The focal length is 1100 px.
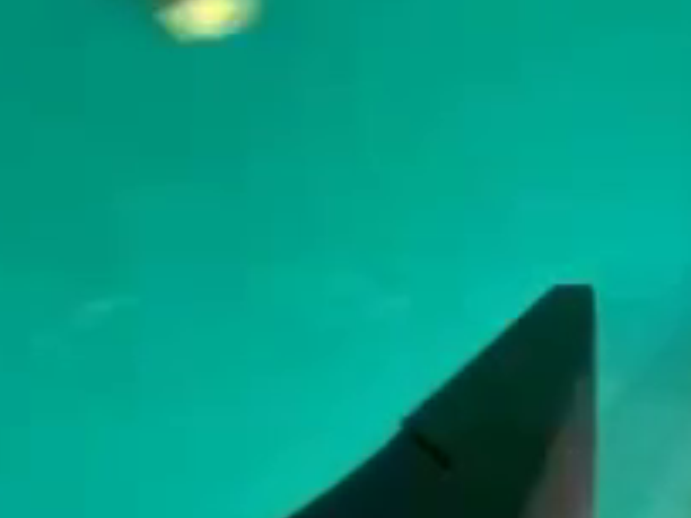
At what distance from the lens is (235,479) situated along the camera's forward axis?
0.17 metres

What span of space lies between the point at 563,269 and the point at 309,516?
0.12 metres

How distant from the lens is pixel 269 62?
154mm

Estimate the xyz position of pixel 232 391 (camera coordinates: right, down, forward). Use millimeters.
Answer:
(-15, 18, 167)

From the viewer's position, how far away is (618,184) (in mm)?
178

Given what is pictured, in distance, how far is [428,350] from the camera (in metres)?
0.18

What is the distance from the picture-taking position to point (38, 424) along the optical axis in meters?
0.16

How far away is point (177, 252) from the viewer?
0.16m

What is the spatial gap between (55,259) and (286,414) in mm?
40

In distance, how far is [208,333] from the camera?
0.16 m

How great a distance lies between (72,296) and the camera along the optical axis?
0.15 metres

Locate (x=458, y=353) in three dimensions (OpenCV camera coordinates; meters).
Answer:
(0.018, 0.015, 0.178)

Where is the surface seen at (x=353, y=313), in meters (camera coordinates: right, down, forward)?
(0.002, 0.008, 0.169)

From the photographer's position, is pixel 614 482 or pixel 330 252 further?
pixel 614 482

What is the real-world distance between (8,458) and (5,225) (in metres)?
0.03

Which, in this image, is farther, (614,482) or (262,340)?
(614,482)

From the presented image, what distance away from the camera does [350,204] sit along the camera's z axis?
0.537 ft

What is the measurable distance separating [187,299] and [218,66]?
3.2 cm

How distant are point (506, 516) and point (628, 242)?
0.412ft
